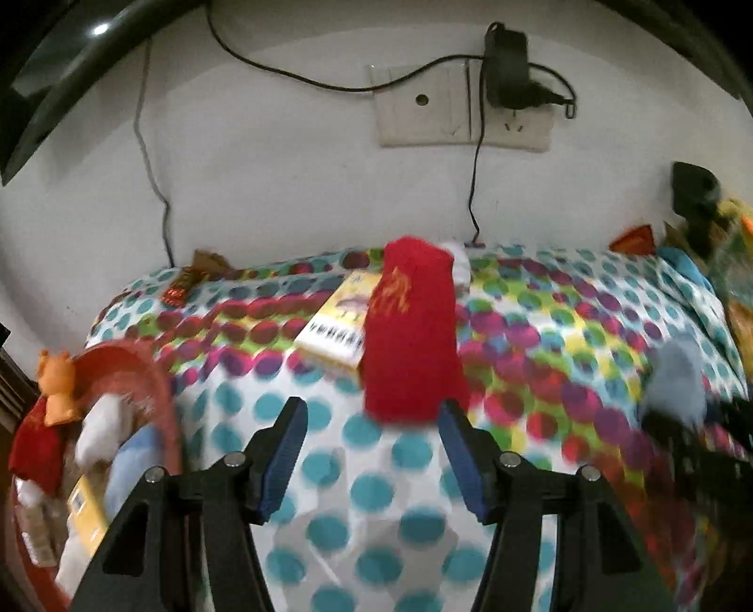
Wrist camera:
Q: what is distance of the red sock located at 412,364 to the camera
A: About 14.3 centimetres.
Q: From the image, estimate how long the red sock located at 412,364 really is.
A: About 10.3 centimetres.
